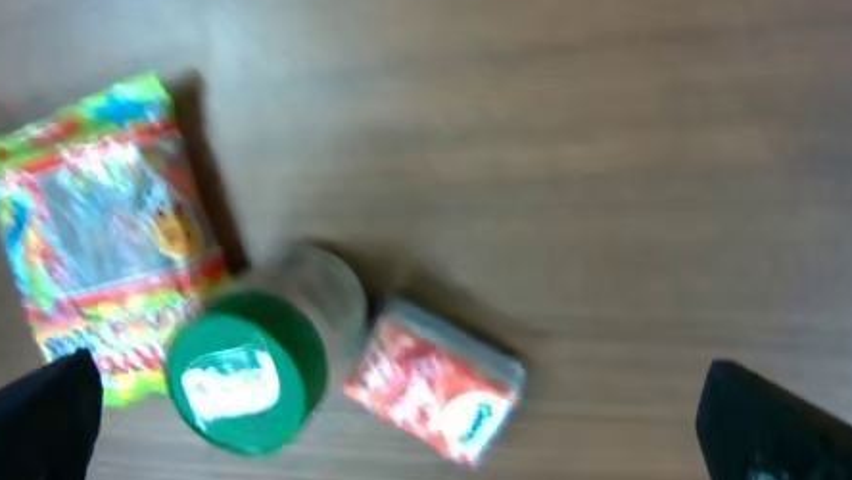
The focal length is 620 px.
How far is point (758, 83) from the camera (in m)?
0.251
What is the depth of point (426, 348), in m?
0.288
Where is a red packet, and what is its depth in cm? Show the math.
Pixel: (432, 381)
Endpoints: (370, 347), (504, 421)
Apparent span = √((504 - 370)² + (421 - 347)²) = 153 px
True span ≈ 7.0 cm
Distance from the camera = focal length · true span / apparent span = 620 · 7.0 / 153 = 28.4 cm
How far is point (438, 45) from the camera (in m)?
0.283
